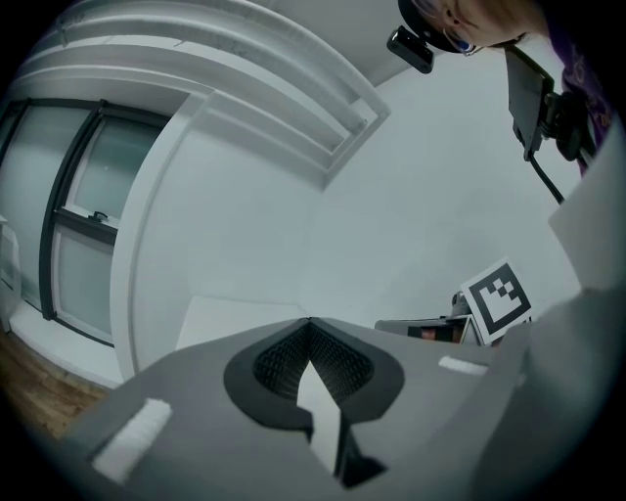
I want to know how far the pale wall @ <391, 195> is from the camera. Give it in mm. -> It's 597 millimetres away.
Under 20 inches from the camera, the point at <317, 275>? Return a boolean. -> false
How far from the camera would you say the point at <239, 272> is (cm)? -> I'd say 73.5 centimetres.
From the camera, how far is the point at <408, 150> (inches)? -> Estimated at 22.1 inches.
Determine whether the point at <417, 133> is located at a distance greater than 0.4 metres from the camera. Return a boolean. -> true
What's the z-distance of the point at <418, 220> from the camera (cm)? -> The point at <418, 220> sits about 48.0 centimetres away.
